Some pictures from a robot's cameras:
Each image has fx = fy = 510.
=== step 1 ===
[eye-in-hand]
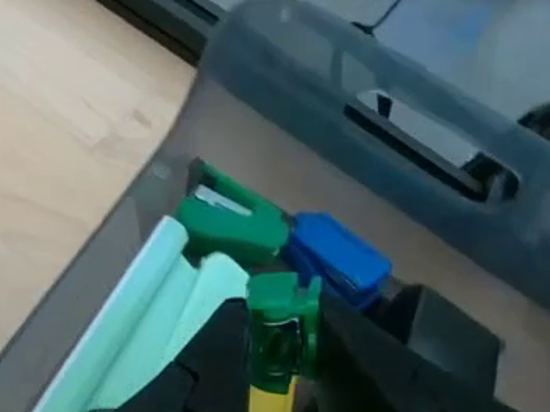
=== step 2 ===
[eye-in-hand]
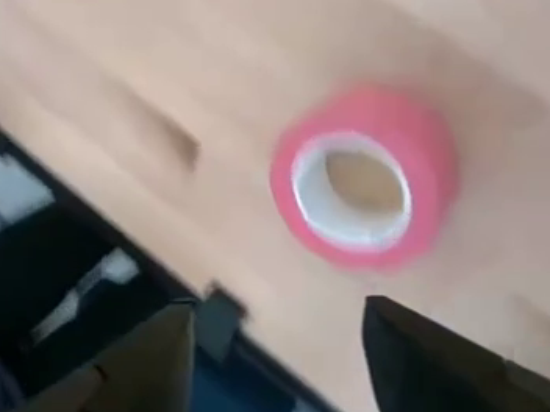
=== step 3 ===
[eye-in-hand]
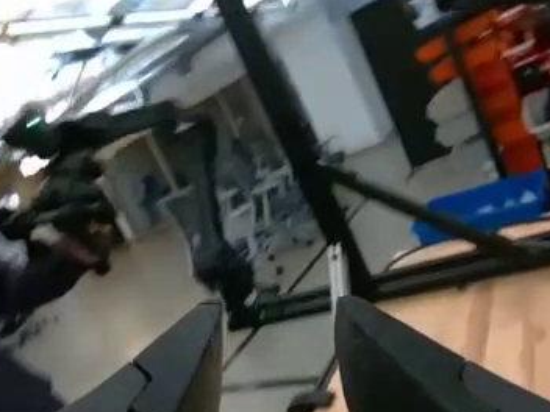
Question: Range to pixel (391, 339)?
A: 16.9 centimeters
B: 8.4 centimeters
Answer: B

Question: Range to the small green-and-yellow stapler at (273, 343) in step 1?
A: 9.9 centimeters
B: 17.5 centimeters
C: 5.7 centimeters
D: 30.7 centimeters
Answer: A

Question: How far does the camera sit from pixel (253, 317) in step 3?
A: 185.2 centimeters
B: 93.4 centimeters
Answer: B

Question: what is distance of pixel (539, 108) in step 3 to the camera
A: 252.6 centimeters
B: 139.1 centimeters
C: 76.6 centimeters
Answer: A

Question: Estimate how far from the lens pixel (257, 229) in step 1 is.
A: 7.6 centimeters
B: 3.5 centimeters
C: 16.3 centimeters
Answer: C

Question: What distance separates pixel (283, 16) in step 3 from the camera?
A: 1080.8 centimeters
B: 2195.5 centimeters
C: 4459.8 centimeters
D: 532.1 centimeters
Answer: D

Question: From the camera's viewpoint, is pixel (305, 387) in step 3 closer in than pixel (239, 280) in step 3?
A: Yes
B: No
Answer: A

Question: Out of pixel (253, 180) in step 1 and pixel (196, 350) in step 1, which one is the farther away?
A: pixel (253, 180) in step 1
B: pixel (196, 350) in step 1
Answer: A

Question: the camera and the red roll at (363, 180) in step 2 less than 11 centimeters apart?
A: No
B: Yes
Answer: A

